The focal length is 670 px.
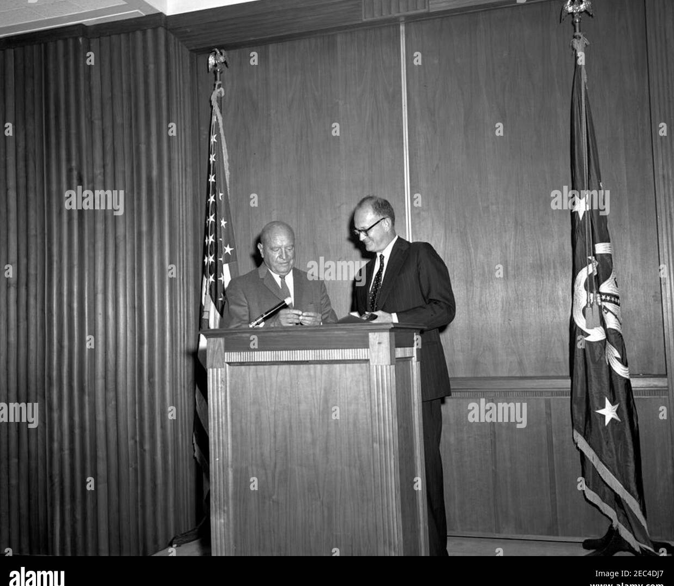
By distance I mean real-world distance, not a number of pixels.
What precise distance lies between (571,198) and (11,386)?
3862mm

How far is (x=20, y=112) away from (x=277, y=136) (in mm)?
1818

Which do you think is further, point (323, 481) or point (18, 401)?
point (18, 401)

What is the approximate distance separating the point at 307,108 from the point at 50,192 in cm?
186

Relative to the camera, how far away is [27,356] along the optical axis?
4617 mm

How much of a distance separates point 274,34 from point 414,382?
2.79m

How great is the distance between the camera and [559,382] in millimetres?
4037

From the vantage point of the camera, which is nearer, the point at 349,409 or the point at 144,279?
the point at 349,409

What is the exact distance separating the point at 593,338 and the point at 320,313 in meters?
1.56

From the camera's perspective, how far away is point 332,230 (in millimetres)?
4510

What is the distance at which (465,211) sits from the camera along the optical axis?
4.29 metres

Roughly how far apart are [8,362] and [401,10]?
3.50 meters

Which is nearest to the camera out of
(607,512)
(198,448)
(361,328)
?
(361,328)

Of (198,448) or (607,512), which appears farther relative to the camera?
(198,448)

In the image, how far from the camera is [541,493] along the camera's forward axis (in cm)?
403

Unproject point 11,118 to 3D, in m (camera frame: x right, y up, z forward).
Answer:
(-2.28, 1.22, 4.73)

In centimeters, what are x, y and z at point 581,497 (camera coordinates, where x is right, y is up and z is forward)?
(143, -121, 396)

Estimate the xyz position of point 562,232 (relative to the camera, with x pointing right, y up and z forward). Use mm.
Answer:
(1383, 371, 4140)

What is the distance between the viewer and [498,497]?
13.5ft

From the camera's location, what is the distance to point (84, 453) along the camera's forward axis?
446 cm

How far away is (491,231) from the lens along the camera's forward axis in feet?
13.9

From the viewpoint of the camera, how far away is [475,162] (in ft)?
14.0

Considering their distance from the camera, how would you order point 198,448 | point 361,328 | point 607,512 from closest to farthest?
point 361,328
point 607,512
point 198,448
